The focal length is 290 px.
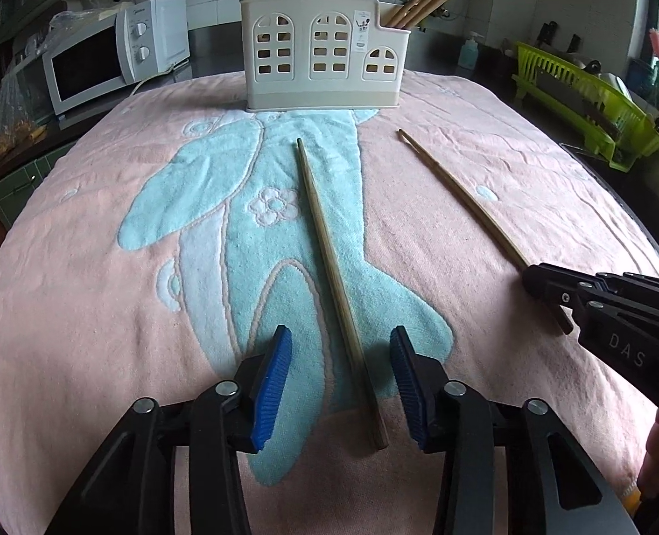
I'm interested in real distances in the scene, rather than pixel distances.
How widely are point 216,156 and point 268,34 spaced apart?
0.501 ft

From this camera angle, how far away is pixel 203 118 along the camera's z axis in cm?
29.1

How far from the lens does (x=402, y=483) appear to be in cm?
8.9

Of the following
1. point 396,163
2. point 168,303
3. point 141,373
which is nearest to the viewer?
point 141,373

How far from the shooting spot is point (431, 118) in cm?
31.0

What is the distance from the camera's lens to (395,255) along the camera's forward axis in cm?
16.6

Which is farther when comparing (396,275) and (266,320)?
(396,275)

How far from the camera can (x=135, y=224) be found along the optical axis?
0.569 ft

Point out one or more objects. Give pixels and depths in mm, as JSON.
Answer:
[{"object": "utensil holder", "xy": [322, 52], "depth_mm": 252}]

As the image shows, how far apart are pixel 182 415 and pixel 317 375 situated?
64mm

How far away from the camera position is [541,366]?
0.389 feet

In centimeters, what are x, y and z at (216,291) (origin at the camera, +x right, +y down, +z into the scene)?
(-6.0, 1.3, 14.6)

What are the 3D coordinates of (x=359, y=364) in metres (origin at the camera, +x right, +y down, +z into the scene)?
(0.013, 0.043, 0.123)

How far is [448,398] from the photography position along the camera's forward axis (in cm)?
7.2

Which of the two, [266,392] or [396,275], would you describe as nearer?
[266,392]

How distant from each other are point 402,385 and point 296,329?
2.33 inches

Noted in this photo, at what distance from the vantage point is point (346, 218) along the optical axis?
0.600 feet

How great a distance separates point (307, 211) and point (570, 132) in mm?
744
